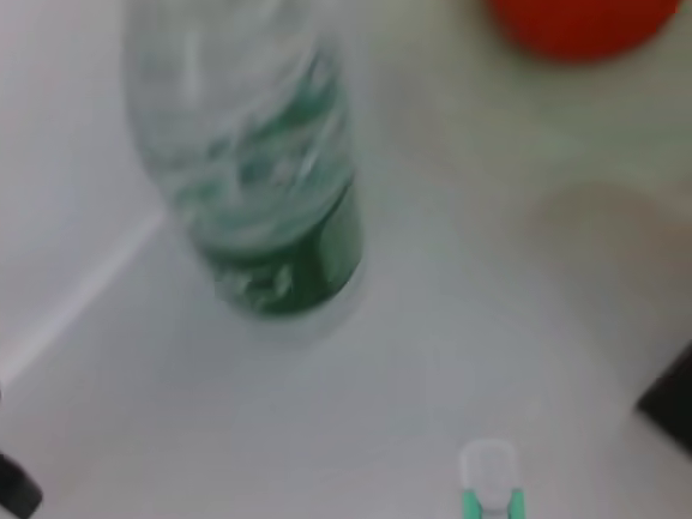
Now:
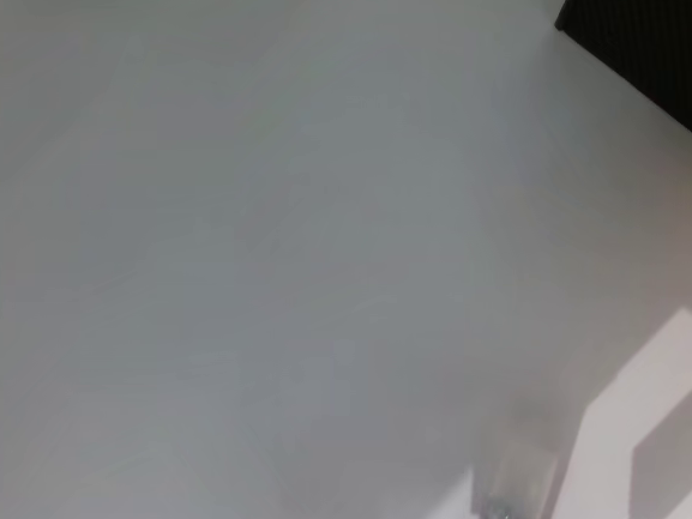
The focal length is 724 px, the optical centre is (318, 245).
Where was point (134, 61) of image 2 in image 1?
[262, 413]
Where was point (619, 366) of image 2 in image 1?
out of view
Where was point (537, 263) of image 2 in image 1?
out of view
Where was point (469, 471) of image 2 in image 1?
out of view
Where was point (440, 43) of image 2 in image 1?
[535, 412]
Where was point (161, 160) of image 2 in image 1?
[281, 509]
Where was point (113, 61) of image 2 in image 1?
[243, 412]
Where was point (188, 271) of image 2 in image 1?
out of view
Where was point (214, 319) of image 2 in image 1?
out of view
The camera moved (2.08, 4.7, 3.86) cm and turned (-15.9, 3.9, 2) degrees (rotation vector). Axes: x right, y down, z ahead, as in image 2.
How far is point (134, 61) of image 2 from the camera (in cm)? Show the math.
In image 1: (262, 413)
Lens distortion: small
Without the rotation = (262, 413) rotated by (15.9, -3.9, -2) degrees = (216, 212)
Parallax in y = 212 - 61 = 151 px
Pixels from centre = 212 - 245 = -33 px
Depth = (focal length * move down - pixels from centre * move ahead) / parallax = (724 * 4.7 - (-33) * 3.86) / 151 = (3402.8 - (-127.38)) / 151 = 3530.18 / 151 = 23.4 cm
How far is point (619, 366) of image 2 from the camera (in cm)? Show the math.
In image 1: out of view, so can't triangulate
Depth ≈ 20.9 cm
